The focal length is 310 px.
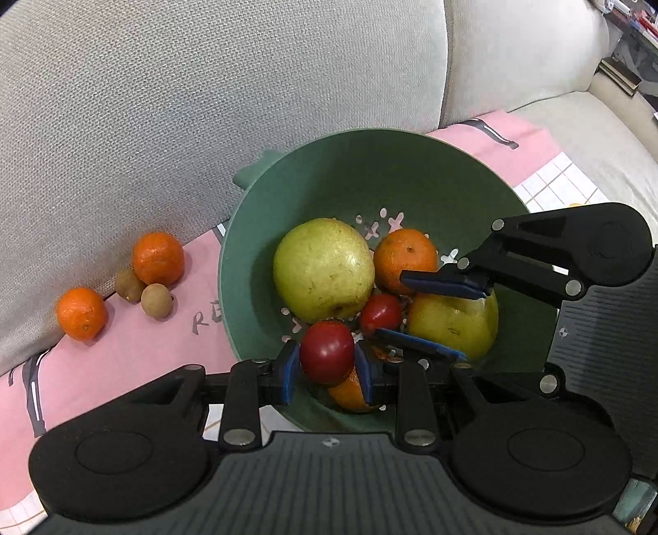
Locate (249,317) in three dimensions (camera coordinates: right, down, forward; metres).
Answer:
(-0.045, 0.024, 0.161)

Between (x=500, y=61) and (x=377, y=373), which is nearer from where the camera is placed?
(x=377, y=373)

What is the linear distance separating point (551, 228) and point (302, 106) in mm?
200

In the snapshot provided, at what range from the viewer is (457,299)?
16.1cm

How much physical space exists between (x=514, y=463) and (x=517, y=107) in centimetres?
53.2

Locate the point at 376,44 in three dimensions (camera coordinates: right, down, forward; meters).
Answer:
(0.040, -0.201, 0.210)

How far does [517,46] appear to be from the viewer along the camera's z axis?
28.7 centimetres

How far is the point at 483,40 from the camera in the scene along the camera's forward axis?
0.258 m

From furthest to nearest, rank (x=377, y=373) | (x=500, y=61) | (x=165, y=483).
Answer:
1. (x=500, y=61)
2. (x=377, y=373)
3. (x=165, y=483)

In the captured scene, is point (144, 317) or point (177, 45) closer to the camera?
point (177, 45)

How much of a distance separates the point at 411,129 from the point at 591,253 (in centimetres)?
26.4

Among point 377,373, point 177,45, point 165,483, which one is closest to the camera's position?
point 165,483

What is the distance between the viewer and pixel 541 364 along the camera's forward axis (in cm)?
12.6

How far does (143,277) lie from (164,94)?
13.4 centimetres

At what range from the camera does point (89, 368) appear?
186mm

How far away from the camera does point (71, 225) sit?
0.164m

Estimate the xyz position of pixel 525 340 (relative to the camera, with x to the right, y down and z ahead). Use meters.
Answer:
(0.112, 0.038, 0.147)

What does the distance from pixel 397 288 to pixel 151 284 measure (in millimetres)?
176

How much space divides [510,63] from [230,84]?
39.2 centimetres

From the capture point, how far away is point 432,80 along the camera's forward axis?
26.9 centimetres

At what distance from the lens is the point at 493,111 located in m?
0.352

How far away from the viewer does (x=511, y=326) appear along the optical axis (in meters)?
0.163

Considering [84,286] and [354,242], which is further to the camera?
[84,286]
